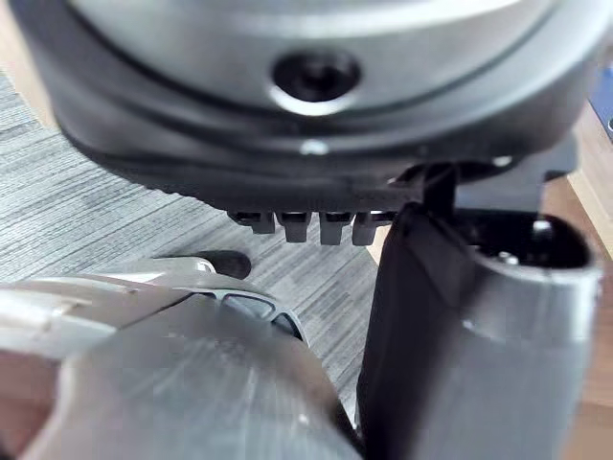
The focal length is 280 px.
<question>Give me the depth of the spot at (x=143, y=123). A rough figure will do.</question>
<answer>5 centimeters</answer>
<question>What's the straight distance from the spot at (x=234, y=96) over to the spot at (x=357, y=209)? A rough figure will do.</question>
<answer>5 centimeters</answer>
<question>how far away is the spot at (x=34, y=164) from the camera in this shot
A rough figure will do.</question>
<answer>46 centimeters</answer>
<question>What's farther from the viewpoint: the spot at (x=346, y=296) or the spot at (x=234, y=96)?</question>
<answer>The spot at (x=346, y=296)</answer>
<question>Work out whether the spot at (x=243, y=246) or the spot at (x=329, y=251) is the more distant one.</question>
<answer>The spot at (x=329, y=251)</answer>
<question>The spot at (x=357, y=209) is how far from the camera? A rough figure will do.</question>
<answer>9 centimeters</answer>
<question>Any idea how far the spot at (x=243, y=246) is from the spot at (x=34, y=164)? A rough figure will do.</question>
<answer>37 centimeters</answer>
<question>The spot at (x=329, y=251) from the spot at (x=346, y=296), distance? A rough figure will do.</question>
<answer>12 centimeters</answer>
